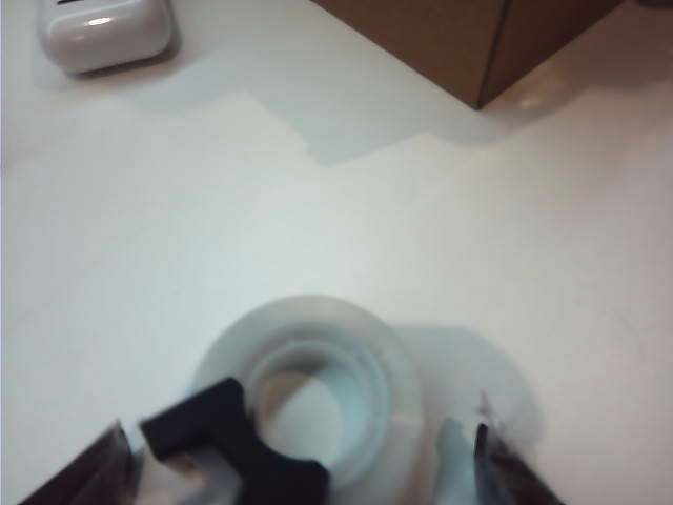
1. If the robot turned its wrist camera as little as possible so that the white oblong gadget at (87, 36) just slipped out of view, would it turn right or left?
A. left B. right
B
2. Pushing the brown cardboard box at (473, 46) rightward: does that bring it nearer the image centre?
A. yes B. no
B
